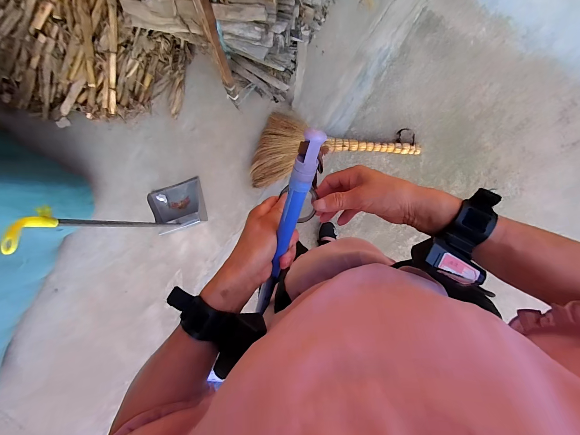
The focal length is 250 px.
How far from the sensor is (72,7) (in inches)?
42.77

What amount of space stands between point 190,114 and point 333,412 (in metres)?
1.320

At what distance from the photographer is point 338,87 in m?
1.168

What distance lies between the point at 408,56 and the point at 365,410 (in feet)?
4.757

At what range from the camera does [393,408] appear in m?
0.149

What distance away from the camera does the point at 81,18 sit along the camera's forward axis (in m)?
1.091

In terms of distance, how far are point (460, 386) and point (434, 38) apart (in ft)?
4.993

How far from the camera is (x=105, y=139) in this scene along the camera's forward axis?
1250mm

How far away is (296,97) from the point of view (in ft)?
3.549

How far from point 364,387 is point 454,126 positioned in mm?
1369

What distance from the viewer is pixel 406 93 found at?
1.192 meters

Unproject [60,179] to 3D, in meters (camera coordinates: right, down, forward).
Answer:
(-0.973, -0.160, 1.072)

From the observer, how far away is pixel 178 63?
3.765 ft

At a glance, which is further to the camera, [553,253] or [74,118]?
[74,118]

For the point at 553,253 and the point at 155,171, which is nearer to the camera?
the point at 553,253

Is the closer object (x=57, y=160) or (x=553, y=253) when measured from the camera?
(x=553, y=253)

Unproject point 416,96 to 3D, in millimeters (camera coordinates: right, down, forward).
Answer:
(592, -568, 1186)

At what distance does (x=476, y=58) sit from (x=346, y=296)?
1.490 metres

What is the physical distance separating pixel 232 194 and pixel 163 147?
1.298 ft

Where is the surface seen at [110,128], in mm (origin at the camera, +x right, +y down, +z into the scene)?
(-883, -438, 1247)

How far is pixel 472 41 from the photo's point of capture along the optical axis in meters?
1.189
